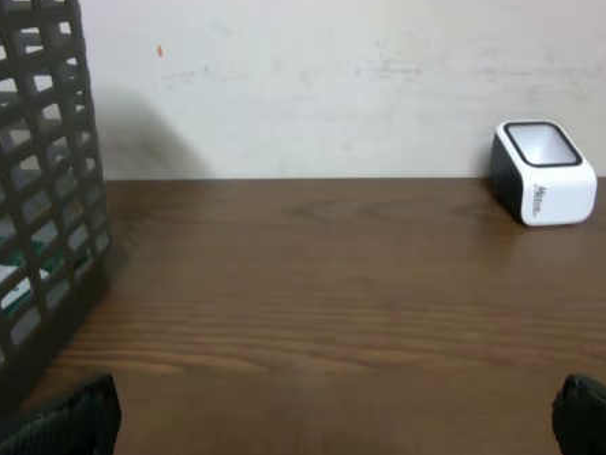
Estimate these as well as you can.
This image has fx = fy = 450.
[request] How far away from the viewer does the grey basket at (0, 164) sit?
a: 41.8 cm
b: 25.7 cm
c: 15.8 cm
d: 9.7 cm
[reply] b
[request] Please report the left/right offset of the grey basket at (0, 164) from the gripper.
a: right: 19.8 cm
b: left: 19.8 cm
[reply] b
